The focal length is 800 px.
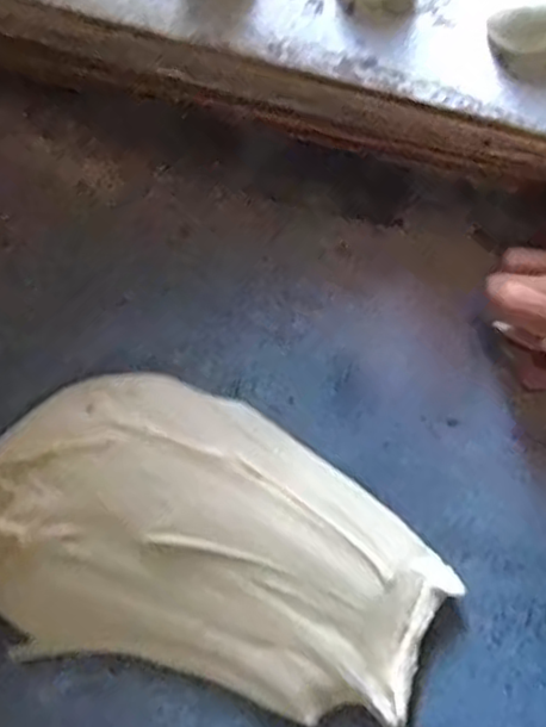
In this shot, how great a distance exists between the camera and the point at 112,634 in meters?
0.484

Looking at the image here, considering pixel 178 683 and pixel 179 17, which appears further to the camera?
pixel 178 683

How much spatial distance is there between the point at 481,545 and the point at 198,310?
0.216 meters

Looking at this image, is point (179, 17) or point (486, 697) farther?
point (486, 697)

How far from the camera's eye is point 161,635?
47.8 centimetres

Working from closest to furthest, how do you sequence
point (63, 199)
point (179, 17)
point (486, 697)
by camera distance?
point (179, 17) < point (486, 697) < point (63, 199)

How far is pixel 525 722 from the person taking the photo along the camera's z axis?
466mm

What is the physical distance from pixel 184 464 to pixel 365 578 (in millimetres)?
116

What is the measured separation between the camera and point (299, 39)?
1.358 feet

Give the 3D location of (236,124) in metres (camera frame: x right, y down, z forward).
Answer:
(-0.024, -0.153, 0.496)

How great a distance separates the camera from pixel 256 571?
1.532 feet

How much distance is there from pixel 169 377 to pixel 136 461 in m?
0.054

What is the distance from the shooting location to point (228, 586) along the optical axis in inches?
18.45

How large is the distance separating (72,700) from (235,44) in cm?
36.7

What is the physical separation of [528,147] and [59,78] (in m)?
0.297

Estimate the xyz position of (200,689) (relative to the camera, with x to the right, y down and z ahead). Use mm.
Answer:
(-36, 169, 488)

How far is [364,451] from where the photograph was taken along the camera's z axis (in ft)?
1.593

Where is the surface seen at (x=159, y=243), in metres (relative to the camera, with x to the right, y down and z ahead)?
(-0.072, -0.079, 0.515)

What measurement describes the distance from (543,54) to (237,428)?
0.897 feet

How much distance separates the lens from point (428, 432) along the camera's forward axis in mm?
484

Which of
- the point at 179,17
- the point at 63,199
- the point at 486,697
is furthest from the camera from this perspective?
the point at 63,199

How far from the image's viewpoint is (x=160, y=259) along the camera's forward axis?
20.26 inches

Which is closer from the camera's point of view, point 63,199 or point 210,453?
point 210,453
